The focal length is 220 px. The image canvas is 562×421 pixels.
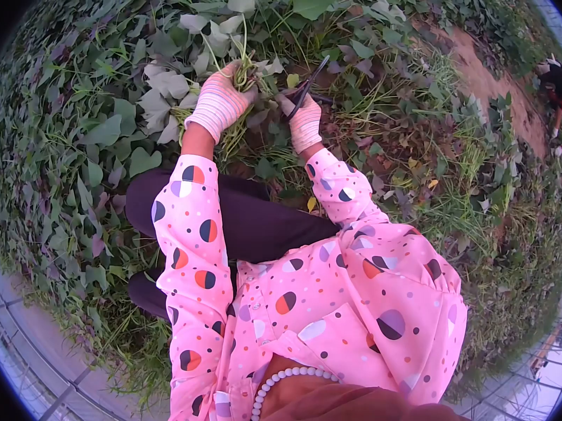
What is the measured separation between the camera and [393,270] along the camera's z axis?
188 mm

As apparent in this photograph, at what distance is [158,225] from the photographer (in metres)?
0.269

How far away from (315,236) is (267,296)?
20.1cm

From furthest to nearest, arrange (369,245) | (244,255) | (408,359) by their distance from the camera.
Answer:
1. (244,255)
2. (369,245)
3. (408,359)

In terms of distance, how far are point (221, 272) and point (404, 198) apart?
0.568 metres

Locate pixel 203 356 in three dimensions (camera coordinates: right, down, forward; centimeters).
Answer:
(-9.8, 18.0, 21.0)

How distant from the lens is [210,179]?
283 mm

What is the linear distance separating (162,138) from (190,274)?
36.8 cm

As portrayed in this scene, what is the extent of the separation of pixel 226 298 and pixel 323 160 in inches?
12.05

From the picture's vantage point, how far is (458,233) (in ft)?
2.467

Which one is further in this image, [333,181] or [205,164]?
[333,181]

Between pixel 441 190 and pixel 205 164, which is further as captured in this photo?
pixel 441 190

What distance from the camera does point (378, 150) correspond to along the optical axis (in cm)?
61.3

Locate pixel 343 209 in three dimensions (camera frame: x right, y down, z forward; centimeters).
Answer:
(12.2, -0.3, 41.5)

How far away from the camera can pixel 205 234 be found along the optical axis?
0.282 m

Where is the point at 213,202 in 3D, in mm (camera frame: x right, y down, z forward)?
(-94, -11, 292)

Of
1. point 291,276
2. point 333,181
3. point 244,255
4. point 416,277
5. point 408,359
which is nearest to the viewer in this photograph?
point 408,359

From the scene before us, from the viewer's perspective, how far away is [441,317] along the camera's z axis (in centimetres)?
12.4

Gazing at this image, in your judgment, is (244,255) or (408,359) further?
(244,255)

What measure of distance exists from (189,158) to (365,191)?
12.87 inches

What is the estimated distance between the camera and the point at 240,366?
0.645ft

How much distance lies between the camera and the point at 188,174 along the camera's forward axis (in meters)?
0.265

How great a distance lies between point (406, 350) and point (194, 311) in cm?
24.5
